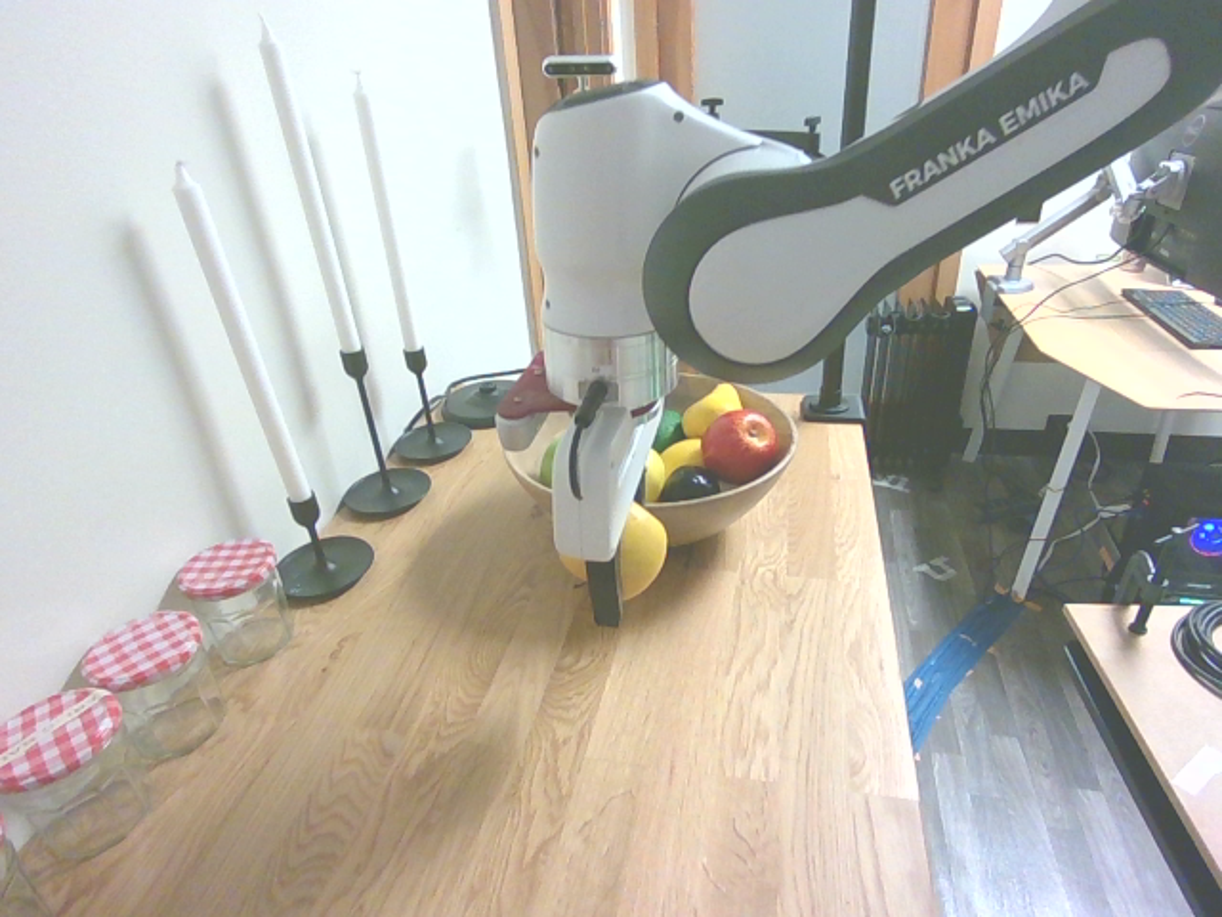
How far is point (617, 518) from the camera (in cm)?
46.1
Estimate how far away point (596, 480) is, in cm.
43.1
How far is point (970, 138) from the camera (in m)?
0.30
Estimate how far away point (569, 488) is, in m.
0.43
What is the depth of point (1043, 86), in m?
0.29
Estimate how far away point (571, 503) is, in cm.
43.9
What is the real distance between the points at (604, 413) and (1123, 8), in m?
0.30
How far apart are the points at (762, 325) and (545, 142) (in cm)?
16.8
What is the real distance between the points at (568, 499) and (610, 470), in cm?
3.0
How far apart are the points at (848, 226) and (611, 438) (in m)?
0.18
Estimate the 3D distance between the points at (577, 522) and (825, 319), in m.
0.18
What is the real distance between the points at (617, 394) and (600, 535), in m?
0.09
